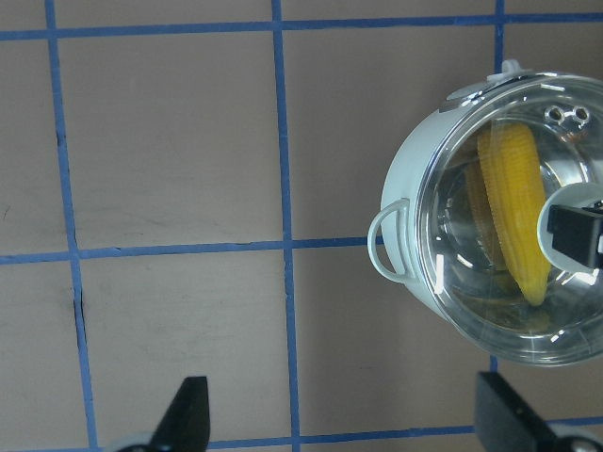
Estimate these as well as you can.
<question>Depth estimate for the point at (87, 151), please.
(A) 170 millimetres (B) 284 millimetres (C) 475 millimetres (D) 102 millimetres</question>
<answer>C</answer>
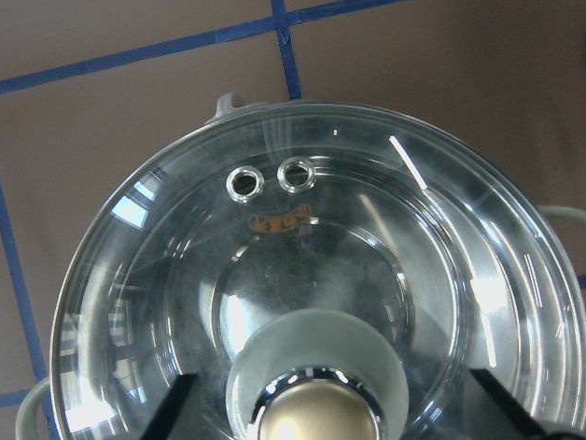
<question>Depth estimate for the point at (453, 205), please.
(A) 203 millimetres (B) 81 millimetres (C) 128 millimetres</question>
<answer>A</answer>
